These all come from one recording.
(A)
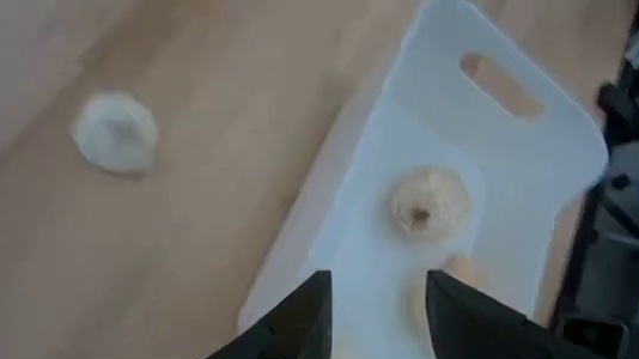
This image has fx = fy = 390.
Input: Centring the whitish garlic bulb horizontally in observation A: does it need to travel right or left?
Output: left
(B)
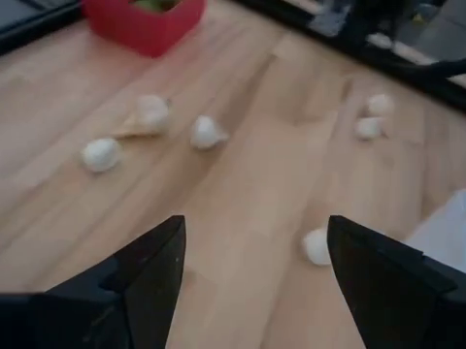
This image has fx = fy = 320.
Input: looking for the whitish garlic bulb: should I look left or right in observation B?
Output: left
